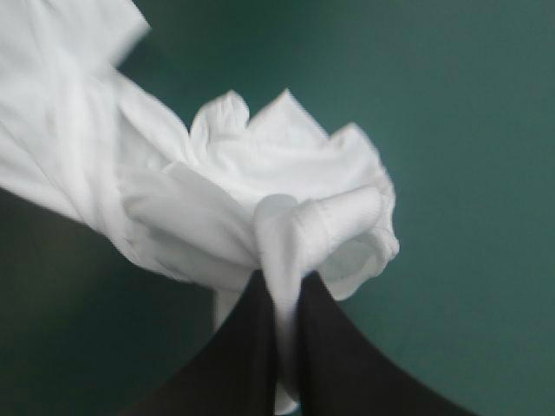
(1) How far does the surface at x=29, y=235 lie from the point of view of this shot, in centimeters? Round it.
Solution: Somewhere near 41 cm.
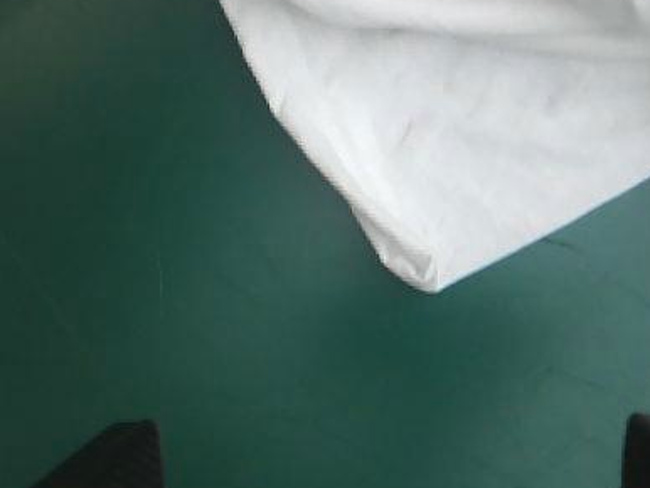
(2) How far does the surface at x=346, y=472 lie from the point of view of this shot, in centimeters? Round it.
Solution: Somewhere near 29 cm.
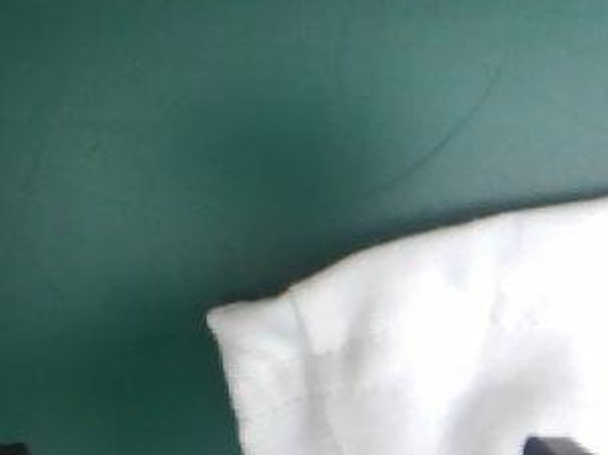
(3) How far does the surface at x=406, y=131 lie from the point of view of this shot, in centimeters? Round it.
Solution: Somewhere near 16 cm.
